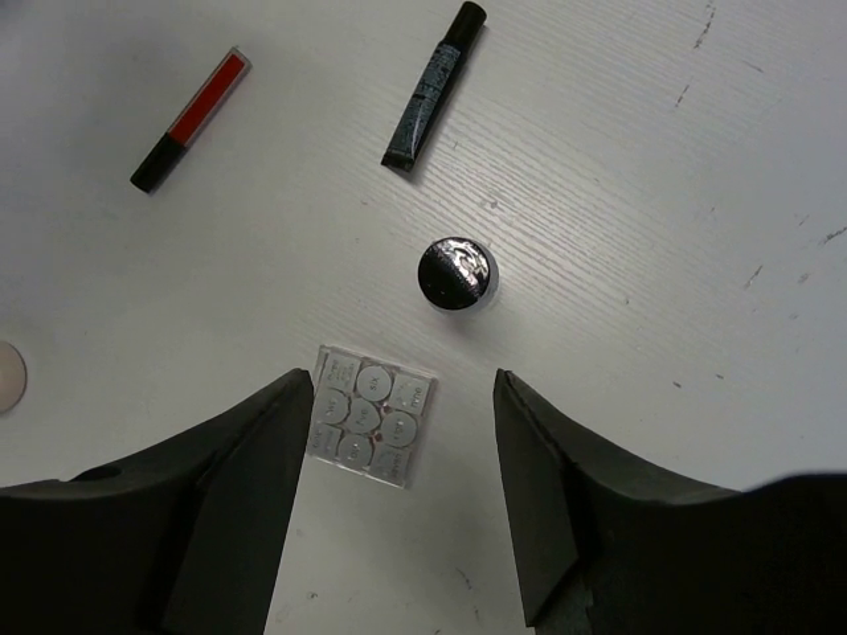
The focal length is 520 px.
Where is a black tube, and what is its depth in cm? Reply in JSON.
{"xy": [451, 53], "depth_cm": 28.0}
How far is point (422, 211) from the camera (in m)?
0.300
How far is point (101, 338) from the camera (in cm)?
33.4
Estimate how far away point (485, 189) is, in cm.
29.4
